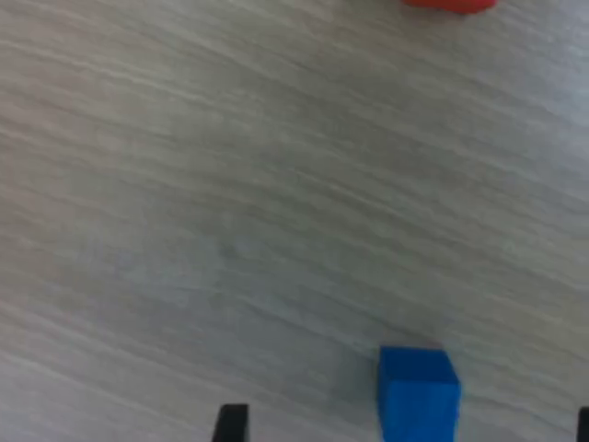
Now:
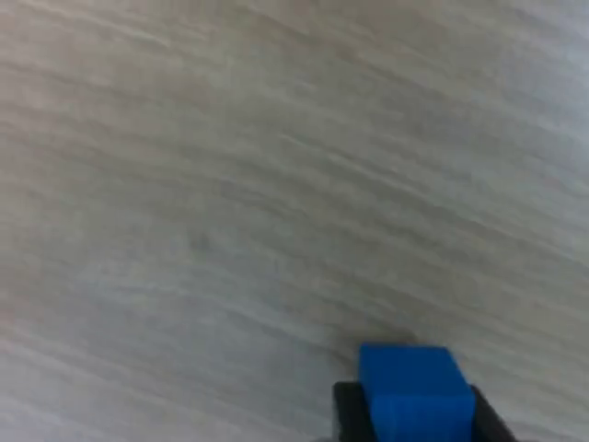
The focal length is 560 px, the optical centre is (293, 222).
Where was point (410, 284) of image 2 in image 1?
[395, 286]
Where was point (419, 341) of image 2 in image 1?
[402, 331]
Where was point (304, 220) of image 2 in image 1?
[312, 236]
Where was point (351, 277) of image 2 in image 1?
[348, 281]
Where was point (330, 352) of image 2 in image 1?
[332, 340]
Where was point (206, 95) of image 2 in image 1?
[238, 140]
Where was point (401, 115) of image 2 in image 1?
[388, 157]
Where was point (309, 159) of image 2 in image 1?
[317, 189]
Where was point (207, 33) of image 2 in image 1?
[240, 95]
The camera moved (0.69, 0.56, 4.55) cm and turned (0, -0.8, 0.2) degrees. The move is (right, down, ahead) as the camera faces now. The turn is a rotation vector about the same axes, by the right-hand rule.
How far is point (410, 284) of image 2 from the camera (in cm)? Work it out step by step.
In image 1: (395, 286)
Lens distortion: small
Without the rotation = (395, 286) rotated by (0, 0.8, -0.2) degrees = (403, 286)
Shift in x = 403 − 410 = -7 px, too small to triangulate
Depth by eye ≈ 16.7 cm
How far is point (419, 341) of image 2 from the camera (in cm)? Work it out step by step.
In image 1: (402, 331)
Lens distortion: small
Without the rotation = (402, 331) rotated by (0, 0.8, -0.2) degrees = (411, 331)
Shift in y = 331 − 341 = -10 px
Pixels from centre = 331 − 222 = 109 px
Depth = (focal length × move down − pixels from centre × move ahead) ÷ shift = (560 × 0.56 − 109 × 4.55) ÷ (-10) = (313.6 − 495.95) ÷ (-10) = -182.35 ÷ (-10) = 18.2 cm
